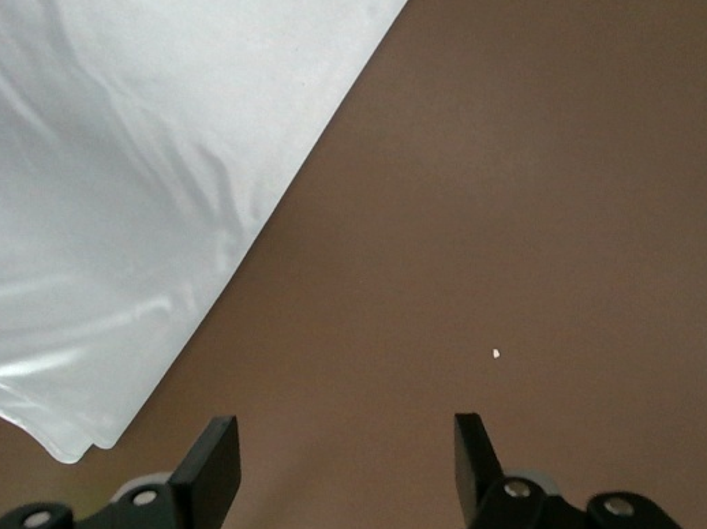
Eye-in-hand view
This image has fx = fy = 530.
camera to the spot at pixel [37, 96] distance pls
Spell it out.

fifty-one centimetres

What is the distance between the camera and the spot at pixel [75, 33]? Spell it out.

fifty centimetres

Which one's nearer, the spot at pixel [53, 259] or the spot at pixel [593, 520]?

the spot at pixel [593, 520]

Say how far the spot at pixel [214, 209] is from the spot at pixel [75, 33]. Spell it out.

twenty-one centimetres

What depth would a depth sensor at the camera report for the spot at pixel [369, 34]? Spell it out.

fifty-one centimetres

